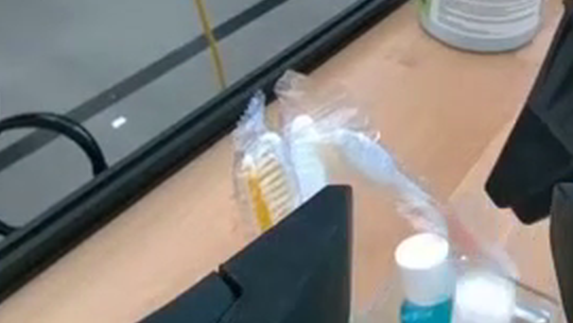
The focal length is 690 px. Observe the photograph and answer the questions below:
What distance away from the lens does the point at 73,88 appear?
205.9 centimetres

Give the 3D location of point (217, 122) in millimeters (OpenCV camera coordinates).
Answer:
(-46, -28, 490)

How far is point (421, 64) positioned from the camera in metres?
0.557

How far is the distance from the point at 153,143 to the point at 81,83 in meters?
1.703

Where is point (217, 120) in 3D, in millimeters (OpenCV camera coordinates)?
(-46, -30, 490)

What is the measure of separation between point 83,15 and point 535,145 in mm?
2337

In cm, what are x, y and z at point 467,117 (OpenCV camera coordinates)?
(13.5, -3.2, 49.9)

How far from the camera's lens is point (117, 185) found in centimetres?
43.9

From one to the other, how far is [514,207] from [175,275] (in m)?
0.208

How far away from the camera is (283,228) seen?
0.297 feet

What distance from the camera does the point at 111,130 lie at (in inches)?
74.81

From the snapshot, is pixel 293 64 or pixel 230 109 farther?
pixel 293 64

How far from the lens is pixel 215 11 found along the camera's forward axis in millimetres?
2375

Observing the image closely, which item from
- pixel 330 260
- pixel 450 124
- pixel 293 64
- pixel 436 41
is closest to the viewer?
pixel 330 260

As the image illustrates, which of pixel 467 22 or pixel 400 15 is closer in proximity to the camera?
pixel 467 22

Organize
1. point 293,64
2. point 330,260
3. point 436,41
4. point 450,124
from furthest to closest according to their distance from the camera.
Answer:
point 436,41, point 293,64, point 450,124, point 330,260

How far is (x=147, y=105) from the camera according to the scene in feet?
6.484

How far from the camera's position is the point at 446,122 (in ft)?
1.634

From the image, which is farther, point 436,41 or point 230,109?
point 436,41

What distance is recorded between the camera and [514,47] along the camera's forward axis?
22.14 inches

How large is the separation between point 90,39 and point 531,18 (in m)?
1.921

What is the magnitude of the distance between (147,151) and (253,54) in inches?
68.11

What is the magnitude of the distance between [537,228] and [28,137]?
5.536 feet
